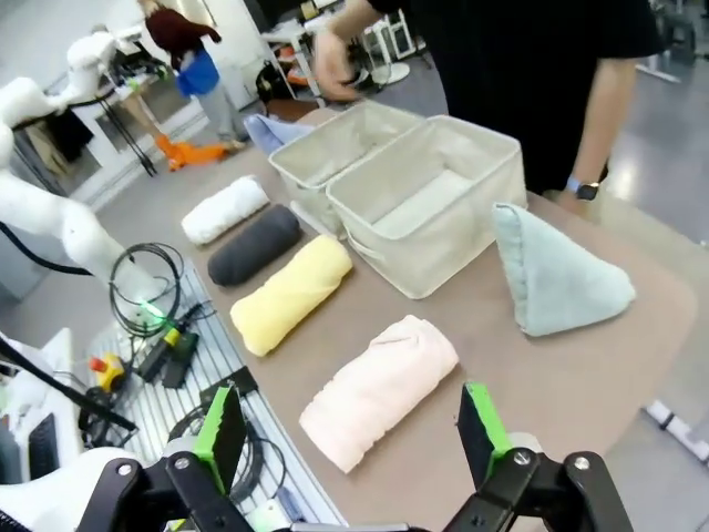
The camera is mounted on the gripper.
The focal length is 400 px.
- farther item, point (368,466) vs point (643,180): point (643,180)
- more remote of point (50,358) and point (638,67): point (638,67)
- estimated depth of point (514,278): 47 cm
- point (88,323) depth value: 257 cm
